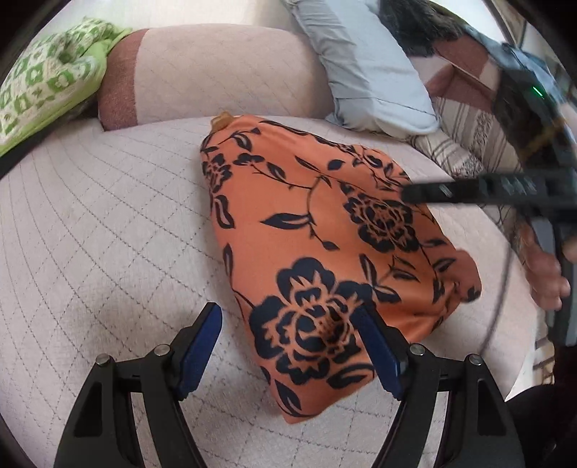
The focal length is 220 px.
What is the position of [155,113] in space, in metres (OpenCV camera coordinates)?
(-0.248, -0.250, 0.303)

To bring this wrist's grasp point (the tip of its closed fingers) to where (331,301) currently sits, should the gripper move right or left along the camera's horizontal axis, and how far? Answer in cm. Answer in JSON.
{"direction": "right", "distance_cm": 2.5}

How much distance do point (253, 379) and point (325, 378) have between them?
54mm

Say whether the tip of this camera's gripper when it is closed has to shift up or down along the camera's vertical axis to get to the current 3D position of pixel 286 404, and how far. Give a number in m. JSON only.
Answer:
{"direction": "down", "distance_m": 0.049}

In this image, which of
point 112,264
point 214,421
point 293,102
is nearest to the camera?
point 214,421

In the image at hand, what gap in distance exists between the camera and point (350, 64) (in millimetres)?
306

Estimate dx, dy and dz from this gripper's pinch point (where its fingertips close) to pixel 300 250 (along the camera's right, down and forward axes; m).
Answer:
(0.008, -0.033, 0.004)

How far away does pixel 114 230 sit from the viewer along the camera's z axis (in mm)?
162

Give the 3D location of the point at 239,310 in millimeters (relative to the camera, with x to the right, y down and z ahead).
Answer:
(-35, 47, 155)

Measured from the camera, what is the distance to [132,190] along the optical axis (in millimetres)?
194

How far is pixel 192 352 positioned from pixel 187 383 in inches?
0.53

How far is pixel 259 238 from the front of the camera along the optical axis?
0.136m

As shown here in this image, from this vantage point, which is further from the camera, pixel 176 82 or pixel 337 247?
pixel 176 82

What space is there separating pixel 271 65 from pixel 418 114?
0.358m

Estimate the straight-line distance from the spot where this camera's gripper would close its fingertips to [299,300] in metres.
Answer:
0.015

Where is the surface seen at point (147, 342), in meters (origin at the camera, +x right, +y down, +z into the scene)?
(-0.097, 0.066, 0.121)

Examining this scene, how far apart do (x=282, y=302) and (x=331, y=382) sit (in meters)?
0.052

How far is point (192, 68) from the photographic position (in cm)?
27.8

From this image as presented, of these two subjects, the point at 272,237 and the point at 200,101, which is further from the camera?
the point at 200,101

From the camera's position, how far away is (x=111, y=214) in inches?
6.71

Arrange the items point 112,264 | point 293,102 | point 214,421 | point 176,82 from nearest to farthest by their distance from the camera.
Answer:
point 214,421, point 112,264, point 176,82, point 293,102

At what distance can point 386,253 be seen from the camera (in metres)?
0.156

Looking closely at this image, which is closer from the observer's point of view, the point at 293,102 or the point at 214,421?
the point at 214,421

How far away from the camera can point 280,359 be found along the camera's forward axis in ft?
0.343

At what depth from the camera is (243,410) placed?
0.113 meters

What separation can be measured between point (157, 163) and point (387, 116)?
1.349 ft

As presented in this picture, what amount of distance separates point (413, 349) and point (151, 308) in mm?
164
